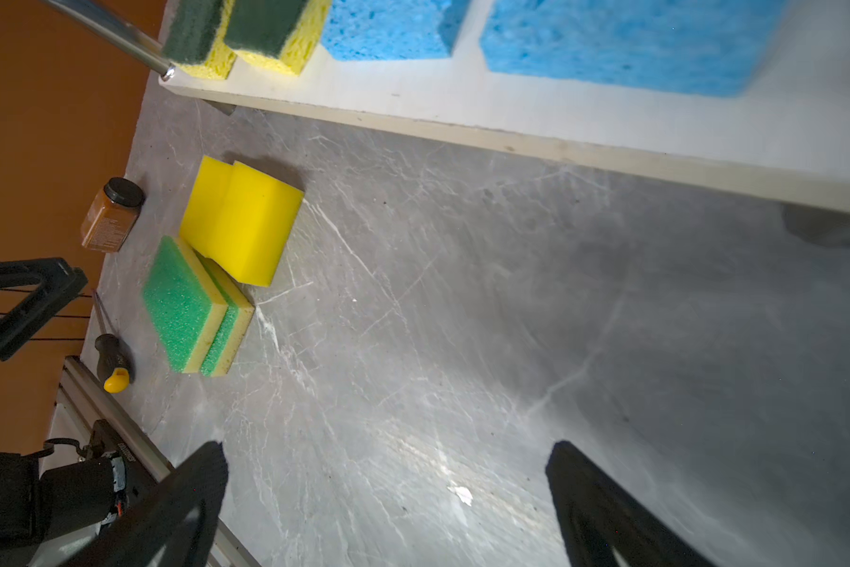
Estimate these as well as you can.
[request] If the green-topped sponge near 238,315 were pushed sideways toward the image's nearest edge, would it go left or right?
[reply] left
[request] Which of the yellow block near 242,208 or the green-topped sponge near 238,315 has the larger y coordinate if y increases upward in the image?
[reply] the yellow block
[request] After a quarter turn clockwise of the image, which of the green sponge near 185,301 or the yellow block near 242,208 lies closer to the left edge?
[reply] the green sponge
